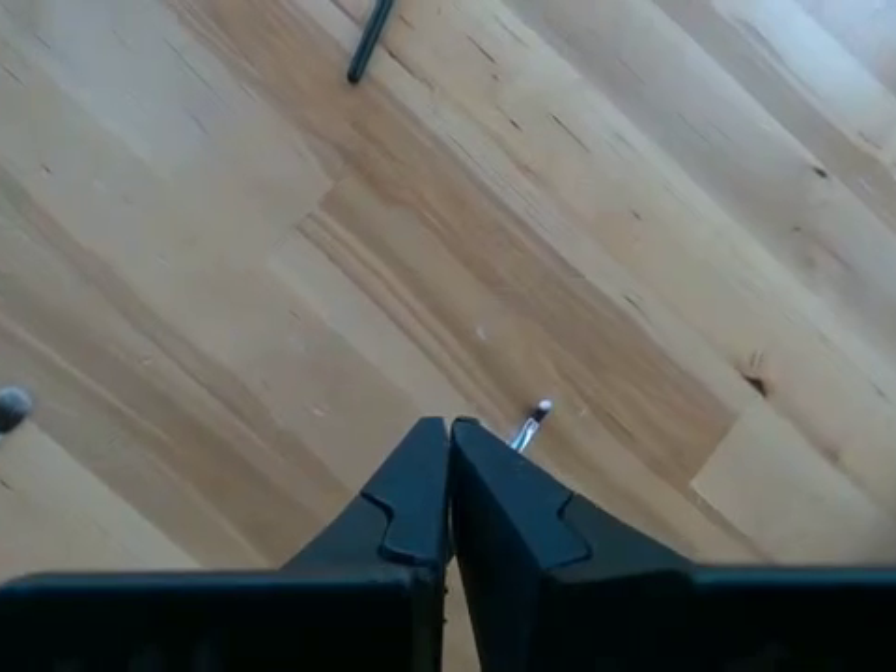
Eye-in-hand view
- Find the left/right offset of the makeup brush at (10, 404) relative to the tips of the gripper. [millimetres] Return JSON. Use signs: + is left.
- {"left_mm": 136}
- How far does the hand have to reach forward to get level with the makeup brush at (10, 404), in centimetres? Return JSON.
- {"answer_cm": 7.8}
